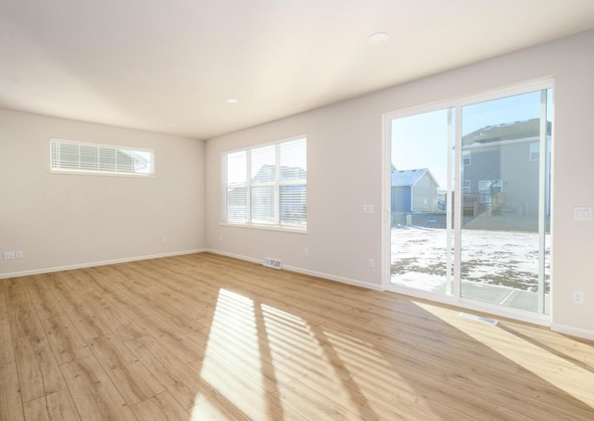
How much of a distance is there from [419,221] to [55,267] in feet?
19.4

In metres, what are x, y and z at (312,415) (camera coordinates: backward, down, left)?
(-1.68, 1.18, -0.09)

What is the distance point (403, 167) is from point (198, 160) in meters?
4.86

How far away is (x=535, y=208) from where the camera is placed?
303 centimetres

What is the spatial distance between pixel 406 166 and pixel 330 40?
6.11ft

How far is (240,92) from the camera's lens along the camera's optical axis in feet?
13.2

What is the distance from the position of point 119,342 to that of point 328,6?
10.6ft

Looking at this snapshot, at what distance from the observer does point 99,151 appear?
18.1 feet

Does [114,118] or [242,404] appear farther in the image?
[114,118]

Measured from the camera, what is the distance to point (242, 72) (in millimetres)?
3400

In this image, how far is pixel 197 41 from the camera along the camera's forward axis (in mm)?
2745

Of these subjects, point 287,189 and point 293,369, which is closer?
point 293,369

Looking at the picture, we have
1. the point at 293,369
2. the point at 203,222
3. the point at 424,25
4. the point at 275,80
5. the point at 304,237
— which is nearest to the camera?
the point at 293,369

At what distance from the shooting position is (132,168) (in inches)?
233

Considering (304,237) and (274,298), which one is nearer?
(274,298)

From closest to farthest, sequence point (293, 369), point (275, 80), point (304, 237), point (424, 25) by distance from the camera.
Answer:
point (293, 369)
point (424, 25)
point (275, 80)
point (304, 237)

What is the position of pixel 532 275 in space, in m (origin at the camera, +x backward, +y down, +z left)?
(-3.05, 0.66, -2.37)

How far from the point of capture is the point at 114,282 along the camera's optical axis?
14.3 feet

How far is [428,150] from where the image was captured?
3.70 meters

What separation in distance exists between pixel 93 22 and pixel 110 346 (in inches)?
106

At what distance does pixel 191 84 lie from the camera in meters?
3.72

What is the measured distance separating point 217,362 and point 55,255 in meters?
4.52

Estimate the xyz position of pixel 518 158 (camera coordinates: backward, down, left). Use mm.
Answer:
(-3114, -532, -2260)
